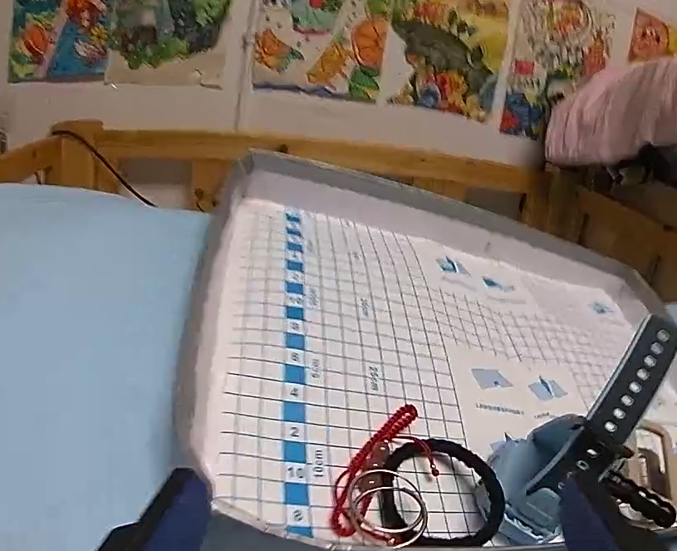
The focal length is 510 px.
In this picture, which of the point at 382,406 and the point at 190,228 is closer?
the point at 382,406

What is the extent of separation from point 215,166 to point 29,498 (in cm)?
94.0

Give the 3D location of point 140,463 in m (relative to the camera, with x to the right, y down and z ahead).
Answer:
(-0.074, 0.067, 0.170)

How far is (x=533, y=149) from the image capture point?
110.5 cm

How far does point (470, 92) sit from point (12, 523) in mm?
1103

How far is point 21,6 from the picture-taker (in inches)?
32.96

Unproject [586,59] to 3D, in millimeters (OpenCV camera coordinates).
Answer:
(561, -526, 1026)

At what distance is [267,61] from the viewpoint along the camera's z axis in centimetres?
97.5

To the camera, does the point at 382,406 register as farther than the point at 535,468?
Yes

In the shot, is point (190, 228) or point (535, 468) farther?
point (190, 228)

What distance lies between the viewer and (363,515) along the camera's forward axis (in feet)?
0.59

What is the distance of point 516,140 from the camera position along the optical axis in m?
1.09

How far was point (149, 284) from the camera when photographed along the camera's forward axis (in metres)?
0.24

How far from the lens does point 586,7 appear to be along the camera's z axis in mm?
976

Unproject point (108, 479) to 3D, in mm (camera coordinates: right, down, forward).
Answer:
(-84, 70, 159)

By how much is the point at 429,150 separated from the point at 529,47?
0.34 meters

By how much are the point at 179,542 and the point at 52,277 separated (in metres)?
0.18

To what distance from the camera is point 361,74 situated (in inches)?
39.63

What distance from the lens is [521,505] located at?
0.17 m

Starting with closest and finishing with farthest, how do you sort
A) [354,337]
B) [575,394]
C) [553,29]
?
[354,337]
[575,394]
[553,29]

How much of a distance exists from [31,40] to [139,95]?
30.2 cm

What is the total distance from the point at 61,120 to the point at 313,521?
1068 mm

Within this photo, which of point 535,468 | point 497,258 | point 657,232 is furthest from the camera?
point 657,232
